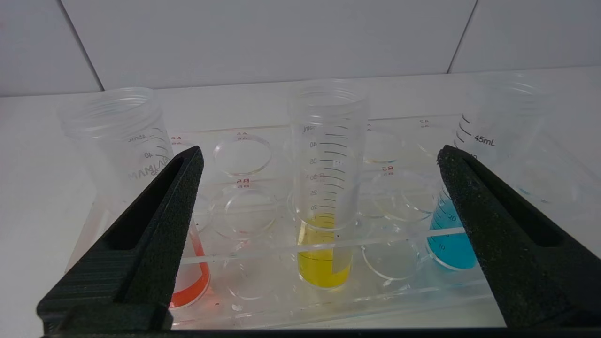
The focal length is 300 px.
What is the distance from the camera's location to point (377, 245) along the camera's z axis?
0.647ft

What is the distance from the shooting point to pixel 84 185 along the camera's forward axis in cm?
23.3

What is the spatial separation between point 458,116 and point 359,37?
129 mm

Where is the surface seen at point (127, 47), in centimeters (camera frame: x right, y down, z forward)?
(-16.8, -11.8, 29.7)

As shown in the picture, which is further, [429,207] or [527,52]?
[527,52]

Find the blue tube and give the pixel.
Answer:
[452,239]

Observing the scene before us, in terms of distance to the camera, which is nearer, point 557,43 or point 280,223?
point 280,223

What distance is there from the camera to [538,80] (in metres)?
0.36

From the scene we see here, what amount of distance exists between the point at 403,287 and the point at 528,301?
11.9cm

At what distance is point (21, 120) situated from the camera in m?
0.28

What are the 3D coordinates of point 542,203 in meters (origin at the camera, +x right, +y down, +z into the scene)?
(0.190, 0.028, 0.233)

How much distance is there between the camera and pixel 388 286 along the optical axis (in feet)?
0.60

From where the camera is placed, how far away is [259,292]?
0.17m

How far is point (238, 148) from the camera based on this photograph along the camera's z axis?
0.874 feet

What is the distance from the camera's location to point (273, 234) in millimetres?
204

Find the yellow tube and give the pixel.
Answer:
[325,187]

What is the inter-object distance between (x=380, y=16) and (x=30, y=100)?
1.197 feet

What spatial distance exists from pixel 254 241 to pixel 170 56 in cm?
22.0

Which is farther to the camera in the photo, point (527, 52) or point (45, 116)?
point (527, 52)
